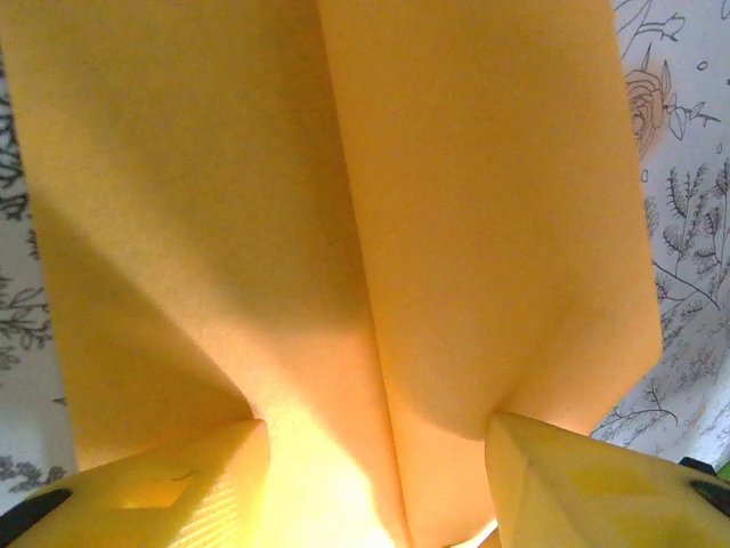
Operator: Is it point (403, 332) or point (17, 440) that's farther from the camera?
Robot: point (403, 332)
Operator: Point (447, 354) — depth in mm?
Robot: 98 mm
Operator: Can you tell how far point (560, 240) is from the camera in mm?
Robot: 95 mm
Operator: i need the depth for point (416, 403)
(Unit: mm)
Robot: 104 mm
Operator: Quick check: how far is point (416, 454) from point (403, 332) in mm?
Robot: 39 mm
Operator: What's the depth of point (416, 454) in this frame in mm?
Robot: 114 mm
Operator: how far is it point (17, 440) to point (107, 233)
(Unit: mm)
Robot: 37 mm
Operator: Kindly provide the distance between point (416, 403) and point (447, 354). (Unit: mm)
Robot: 15 mm
